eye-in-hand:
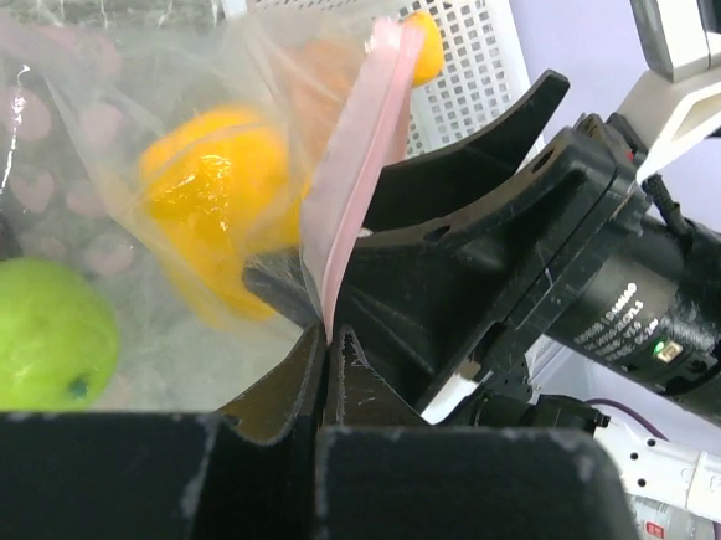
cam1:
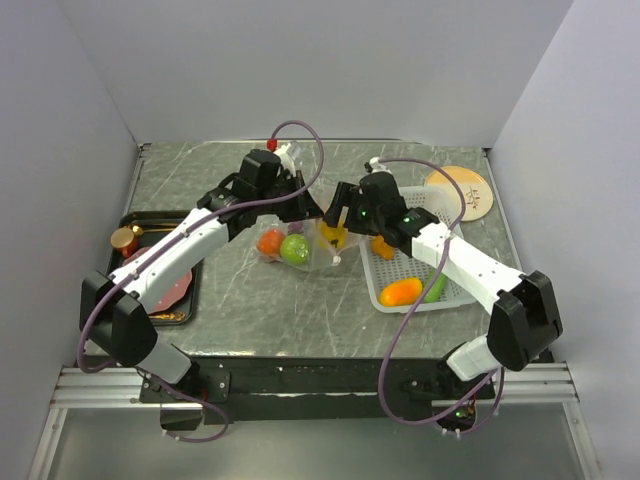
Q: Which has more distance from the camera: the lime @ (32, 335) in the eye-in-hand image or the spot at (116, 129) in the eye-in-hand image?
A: The spot at (116, 129) in the eye-in-hand image is farther.
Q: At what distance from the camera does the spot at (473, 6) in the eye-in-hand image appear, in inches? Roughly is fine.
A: 17 inches, roughly.
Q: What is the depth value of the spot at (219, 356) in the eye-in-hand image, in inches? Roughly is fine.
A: The depth is 15 inches.
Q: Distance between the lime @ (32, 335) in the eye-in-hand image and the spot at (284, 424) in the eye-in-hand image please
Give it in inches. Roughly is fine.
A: About 10 inches.
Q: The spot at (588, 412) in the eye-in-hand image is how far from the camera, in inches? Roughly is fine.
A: It's about 18 inches away.
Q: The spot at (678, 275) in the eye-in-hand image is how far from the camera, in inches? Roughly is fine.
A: 6 inches from the camera.
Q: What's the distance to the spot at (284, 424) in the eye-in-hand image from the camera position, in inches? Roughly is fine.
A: The depth is 3 inches.
